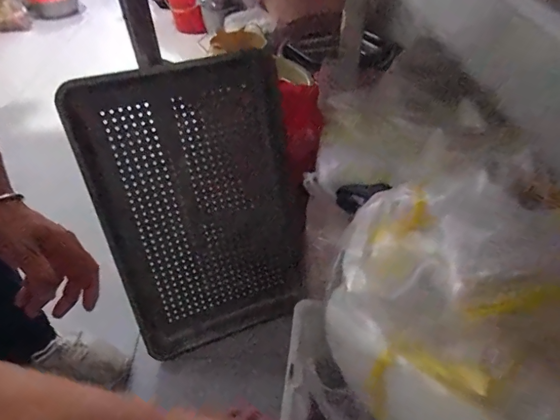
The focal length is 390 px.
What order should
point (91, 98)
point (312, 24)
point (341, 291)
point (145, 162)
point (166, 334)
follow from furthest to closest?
point (312, 24), point (166, 334), point (145, 162), point (91, 98), point (341, 291)

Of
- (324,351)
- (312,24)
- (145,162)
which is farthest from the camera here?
(312,24)

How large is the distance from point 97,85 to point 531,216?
69.1 centimetres

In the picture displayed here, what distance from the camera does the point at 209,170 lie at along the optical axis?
2.674 ft

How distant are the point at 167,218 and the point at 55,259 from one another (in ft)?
1.378

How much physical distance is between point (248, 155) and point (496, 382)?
64.7 centimetres

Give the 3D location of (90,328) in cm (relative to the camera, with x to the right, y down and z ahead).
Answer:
(-39.4, 24.6, 80.2)

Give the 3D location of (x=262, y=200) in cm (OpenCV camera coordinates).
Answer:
(-4.0, -2.1, 87.5)

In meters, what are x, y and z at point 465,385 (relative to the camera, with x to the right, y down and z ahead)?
(0.128, 0.121, 0.267)

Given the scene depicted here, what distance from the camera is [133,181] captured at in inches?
30.26

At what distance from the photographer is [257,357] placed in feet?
2.973

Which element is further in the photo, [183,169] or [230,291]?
[230,291]

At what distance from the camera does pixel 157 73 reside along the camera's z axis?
28.72 inches

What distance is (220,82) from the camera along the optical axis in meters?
0.763

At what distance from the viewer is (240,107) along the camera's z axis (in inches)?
30.77

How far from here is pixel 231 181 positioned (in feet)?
2.755

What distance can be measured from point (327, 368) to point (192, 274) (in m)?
0.409

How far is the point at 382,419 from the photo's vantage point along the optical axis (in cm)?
30.8

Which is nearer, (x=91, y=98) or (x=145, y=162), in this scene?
(x=91, y=98)

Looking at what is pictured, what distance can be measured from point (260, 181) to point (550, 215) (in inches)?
24.35

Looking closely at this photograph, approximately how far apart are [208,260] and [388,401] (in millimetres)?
630

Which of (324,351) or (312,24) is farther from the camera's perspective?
(312,24)

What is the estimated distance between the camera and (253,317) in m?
0.926
